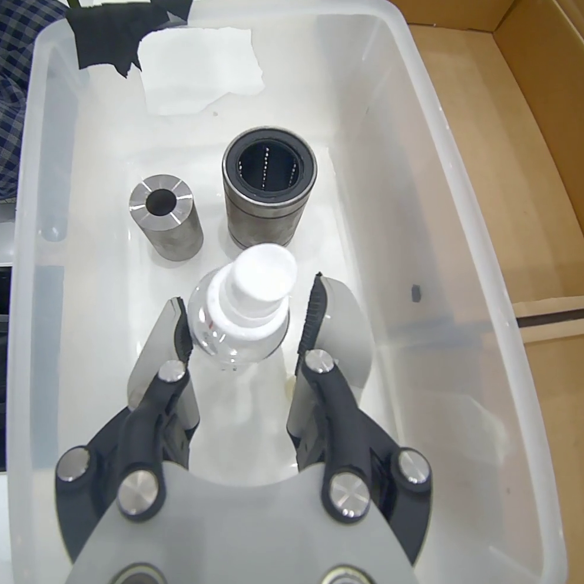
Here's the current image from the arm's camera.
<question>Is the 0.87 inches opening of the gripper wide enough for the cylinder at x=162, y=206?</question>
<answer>No.</answer>
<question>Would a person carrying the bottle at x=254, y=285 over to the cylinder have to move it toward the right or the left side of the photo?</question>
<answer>Left.</answer>
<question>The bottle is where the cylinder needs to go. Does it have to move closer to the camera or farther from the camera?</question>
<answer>Closer.</answer>
